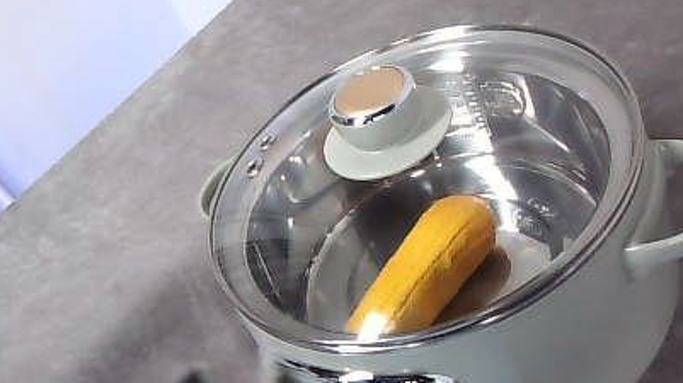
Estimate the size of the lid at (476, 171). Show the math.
Real span ≈ 23.7 cm
Edges: (214, 252), (640, 121)
Span in the image = √((640 − 214)² + (252 − 121)²) = 446 px
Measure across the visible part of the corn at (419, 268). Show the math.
Real span ≈ 4.1 cm
Edges: (395, 250), (454, 294)
Span in the image = √((454 − 395)² + (294 − 250)²) = 74 px
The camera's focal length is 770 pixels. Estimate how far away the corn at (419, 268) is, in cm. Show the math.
Distance from the camera = focal length × real span ÷ span in the image = 770 × 4.1 ÷ 74 = 42.7 cm
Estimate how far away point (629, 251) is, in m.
0.350
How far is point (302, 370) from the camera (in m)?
0.394
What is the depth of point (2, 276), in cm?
79.6
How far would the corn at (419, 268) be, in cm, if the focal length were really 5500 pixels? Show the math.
Distance from the camera = focal length × real span ÷ span in the image = 5500 × 4.1 ÷ 74 = 304.7 cm
